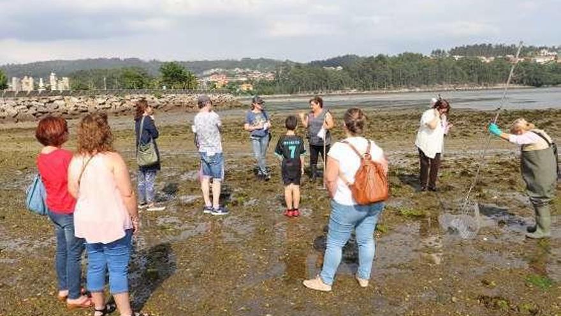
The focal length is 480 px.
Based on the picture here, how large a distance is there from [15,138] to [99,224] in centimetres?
2536

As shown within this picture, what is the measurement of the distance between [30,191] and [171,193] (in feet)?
20.8

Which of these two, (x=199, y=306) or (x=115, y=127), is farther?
(x=115, y=127)

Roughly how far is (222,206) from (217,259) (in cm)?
318

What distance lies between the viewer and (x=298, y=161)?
8.70 meters

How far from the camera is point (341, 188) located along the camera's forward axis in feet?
17.3

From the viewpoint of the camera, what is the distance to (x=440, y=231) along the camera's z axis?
25.8 ft

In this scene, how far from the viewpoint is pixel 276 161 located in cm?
1579

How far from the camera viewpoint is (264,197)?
10703 millimetres

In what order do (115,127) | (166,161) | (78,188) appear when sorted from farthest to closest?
(115,127), (166,161), (78,188)

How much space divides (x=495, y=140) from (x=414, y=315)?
16.8 metres

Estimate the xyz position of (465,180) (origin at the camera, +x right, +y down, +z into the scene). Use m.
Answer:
(4.55, 0.57, 11.80)

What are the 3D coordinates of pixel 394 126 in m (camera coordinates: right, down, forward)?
(6.81, -1.91, 28.64)

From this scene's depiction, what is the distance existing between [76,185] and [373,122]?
29.1 meters

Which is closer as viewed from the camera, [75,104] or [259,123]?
[259,123]

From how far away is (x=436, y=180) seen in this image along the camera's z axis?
442 inches

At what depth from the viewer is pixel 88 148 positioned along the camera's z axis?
4.44 meters

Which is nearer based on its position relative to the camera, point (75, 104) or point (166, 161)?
point (166, 161)

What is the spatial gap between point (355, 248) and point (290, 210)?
2.07 meters

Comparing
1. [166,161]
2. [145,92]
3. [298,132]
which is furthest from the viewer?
[145,92]

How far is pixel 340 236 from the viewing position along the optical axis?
17.8 ft

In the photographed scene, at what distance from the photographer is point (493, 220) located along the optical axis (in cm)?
842

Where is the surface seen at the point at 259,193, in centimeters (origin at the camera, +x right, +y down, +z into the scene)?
(-48, 82, 1116)
